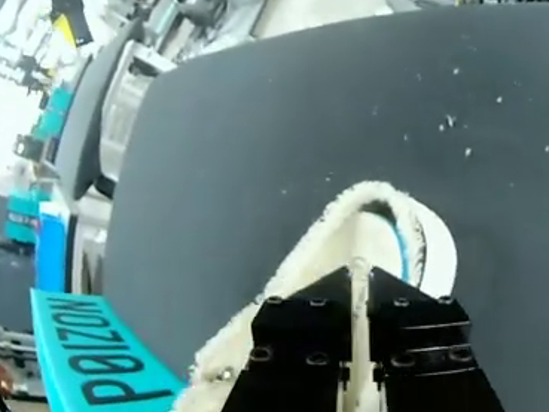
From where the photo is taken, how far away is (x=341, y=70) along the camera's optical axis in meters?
0.238

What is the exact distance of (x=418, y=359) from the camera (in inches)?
2.58

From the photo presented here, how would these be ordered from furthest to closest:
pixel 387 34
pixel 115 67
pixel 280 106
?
pixel 115 67, pixel 280 106, pixel 387 34

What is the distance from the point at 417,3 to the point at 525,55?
2.767ft

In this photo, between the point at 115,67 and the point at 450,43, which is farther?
the point at 115,67

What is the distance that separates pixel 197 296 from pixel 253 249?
0.100 meters

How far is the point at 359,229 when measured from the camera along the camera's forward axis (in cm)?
15.3

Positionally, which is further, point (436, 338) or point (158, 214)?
point (158, 214)

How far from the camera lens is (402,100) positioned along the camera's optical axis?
19.5cm

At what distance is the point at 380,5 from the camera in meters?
1.085

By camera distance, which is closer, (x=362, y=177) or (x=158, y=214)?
(x=362, y=177)

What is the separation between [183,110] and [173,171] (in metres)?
0.088

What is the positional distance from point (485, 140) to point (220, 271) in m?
0.247

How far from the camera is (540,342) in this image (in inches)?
4.51

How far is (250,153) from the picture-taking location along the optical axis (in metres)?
0.292

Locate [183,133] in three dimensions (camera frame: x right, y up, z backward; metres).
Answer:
(-0.123, 0.090, -0.396)

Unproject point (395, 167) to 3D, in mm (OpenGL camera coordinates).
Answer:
(78, 24, -192)

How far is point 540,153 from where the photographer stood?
128 mm

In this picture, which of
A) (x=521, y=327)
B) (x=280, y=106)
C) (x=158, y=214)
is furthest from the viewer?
(x=158, y=214)

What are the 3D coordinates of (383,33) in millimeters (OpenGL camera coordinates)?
(83, 139, -216)

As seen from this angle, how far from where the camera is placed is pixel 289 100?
0.272 metres

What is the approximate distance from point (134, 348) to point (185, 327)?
0.407ft

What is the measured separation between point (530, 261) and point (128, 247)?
19.73 inches
